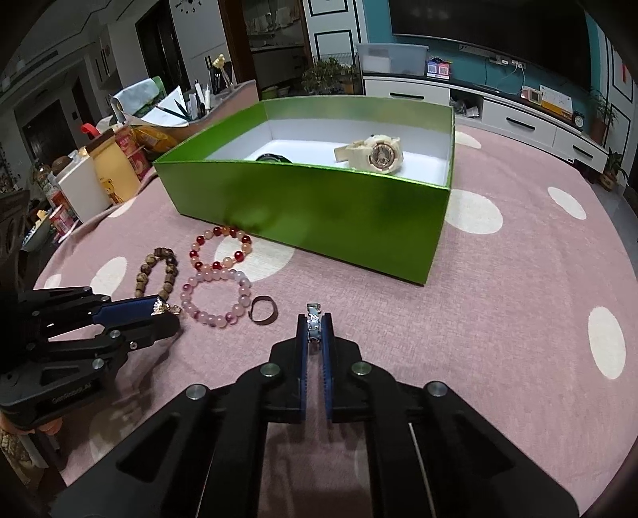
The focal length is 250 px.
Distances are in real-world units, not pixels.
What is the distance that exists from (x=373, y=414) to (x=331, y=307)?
9.9 cm

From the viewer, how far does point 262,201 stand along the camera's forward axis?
0.167 metres

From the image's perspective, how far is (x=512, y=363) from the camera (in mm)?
102

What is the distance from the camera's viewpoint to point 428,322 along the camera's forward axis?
135 millimetres

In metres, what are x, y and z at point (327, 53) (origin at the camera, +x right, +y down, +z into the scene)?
(0.095, -1.697, 1.507)

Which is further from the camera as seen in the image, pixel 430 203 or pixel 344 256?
pixel 344 256

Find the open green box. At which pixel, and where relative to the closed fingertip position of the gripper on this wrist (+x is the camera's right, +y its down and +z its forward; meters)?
[311, 207], offset (-0.004, -0.068, 0.020)

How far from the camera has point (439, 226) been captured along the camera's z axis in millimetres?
113

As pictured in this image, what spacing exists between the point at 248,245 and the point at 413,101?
9.57 inches

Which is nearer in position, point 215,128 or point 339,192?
point 339,192

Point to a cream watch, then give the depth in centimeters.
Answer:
(375, 154), 23.0 centimeters

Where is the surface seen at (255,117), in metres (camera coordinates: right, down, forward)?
(-0.091, -0.211, 0.317)

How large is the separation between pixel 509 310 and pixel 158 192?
0.452 m

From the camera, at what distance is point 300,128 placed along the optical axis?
328mm

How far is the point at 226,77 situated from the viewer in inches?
14.36

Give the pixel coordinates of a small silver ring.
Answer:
(313,315)

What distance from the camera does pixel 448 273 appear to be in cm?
15.6

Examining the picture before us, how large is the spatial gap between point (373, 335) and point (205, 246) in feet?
0.544

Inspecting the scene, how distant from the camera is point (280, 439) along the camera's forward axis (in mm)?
102

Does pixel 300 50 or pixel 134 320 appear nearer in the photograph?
pixel 134 320
